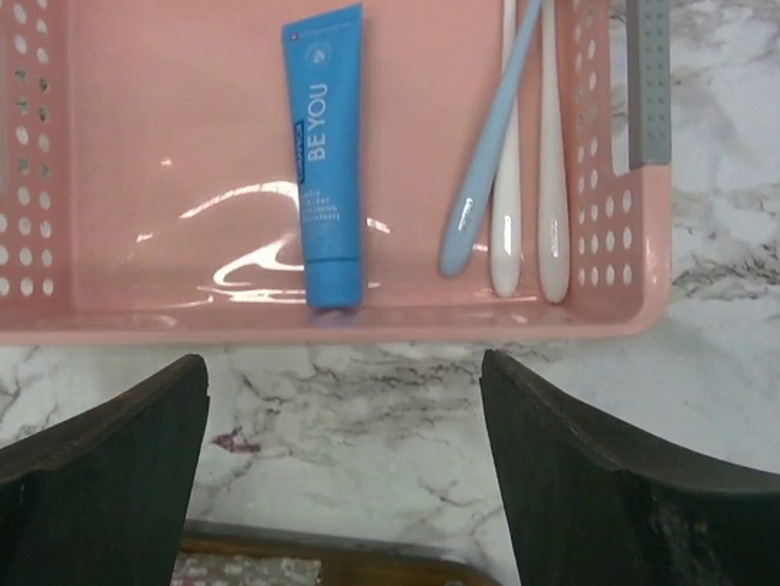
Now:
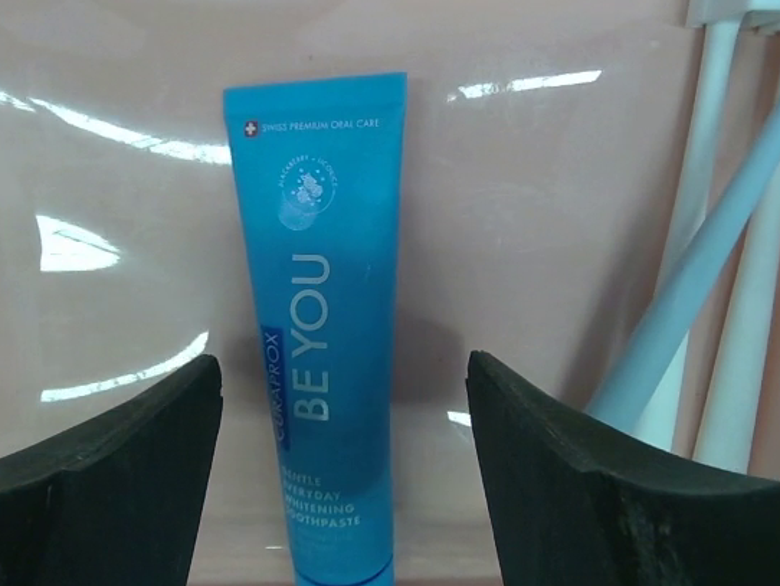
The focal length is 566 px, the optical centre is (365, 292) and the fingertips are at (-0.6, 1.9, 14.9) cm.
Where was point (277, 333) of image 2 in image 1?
[301, 123]
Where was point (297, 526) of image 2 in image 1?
[306, 225]
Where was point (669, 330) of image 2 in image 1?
[499, 112]
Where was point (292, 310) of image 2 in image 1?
[309, 109]
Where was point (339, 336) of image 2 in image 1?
[331, 118]
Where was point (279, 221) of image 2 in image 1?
[305, 72]
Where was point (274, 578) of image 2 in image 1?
[293, 305]
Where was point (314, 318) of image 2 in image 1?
[319, 110]
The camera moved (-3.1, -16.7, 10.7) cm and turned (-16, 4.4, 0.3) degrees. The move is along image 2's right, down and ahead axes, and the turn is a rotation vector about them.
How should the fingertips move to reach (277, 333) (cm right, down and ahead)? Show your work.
In image 1: (301, 123)
Lens distortion: small
Corrected for the turn = (301, 123) rotated by (16, -4.4, -0.3) degrees = (243, -74)
Shift in y = -74 - 333 = -407 px
Pixels from centre = -74 - 292 = -366 px
Depth = (focal length * move down - pixels from centre * move ahead) / shift = (566 * (-16.7) - (-366) * 10.7) / (-407) = (-9452.2 - (-3916.2)) / (-407) = -5536 / (-407) = 13.6 cm
Right of the camera = (x - centre x) * depth / focal length = (277 - 365) * 13.6 / 566 = -2.1 cm
Down from the camera = (y - centre y) * depth / focal length = (333 - 292) * 13.6 / 566 = 1.0 cm
From the fingertips = (right, down, depth) - fingertips = (-2.1, 1.0, 13.6) - (-0.6, 1.9, 14.9) = (-1.5, -0.9, -1.3) cm
Would closing now pinch that exact spot? maybe
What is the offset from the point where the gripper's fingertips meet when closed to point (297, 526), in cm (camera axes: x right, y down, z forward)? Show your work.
In image 1: (306, 225)
Lens distortion: small
Corrected for the turn = (306, 225) rotated by (16, -4.4, -0.3) degrees = (254, 53)
Shift in y = 53 - 526 = -473 px
Pixels from centre = 53 - 292 = -239 px
Depth = (focal length * move down - pixels from centre * move ahead) / shift = (566 * (-16.7) - (-239) * 10.7) / (-473) = (-9452.2 - (-2557.3)) / (-473) = -6894.9 / (-473) = 14.6 cm
Right of the camera = (x - centre x) * depth / focal length = (297 - 365) * 14.6 / 566 = -1.8 cm
Down from the camera = (y - centre y) * depth / focal length = (526 - 292) * 14.6 / 566 = 6.0 cm
From the fingertips = (right, down, depth) - fingertips = (-1.8, 6.0, 14.6) - (-0.6, 1.9, 14.9) = (-1.2, 4.1, -0.3) cm
Would closing now pinch that exact spot? no
